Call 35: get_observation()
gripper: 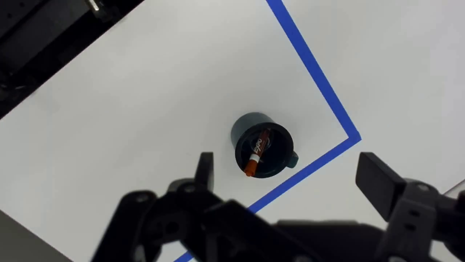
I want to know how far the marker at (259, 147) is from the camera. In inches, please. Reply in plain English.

Somewhere near 17.8 inches.

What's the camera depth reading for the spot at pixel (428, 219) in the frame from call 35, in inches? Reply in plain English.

It's 3.5 inches away.

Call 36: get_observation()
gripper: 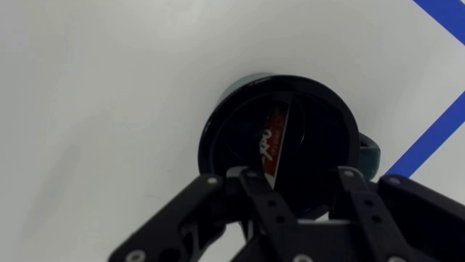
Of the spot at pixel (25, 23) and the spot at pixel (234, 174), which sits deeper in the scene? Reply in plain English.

The spot at pixel (25, 23) is farther.

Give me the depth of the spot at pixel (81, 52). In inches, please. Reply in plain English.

About 9.2 inches.

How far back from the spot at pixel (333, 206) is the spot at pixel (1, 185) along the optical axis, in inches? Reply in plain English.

Looks like 5.4 inches.

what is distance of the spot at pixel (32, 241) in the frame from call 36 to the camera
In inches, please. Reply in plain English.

11.4 inches from the camera.

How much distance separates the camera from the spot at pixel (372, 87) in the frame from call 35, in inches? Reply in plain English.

The camera is 22.1 inches from the spot at pixel (372, 87) in the frame from call 35.

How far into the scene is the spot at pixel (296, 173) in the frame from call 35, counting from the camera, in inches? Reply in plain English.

Around 23.7 inches.

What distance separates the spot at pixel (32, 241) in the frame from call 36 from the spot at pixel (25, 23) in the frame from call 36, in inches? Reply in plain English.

About 8.9 inches apart.

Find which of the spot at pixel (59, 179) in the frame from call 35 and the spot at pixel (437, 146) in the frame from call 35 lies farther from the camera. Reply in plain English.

Probably the spot at pixel (437, 146) in the frame from call 35.

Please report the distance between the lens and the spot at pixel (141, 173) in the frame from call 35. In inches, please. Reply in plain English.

Around 21.3 inches.

